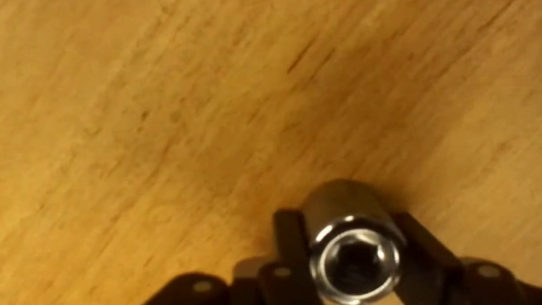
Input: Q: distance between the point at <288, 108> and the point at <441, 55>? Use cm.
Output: They're about 4.6 cm apart.
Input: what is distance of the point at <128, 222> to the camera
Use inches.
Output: Approximately 6.8 in.
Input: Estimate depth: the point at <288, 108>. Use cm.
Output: That's 16.2 cm.
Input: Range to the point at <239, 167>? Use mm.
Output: I'd estimate 167 mm.
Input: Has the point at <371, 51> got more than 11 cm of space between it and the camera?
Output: yes
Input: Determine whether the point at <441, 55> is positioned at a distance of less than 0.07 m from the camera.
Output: no
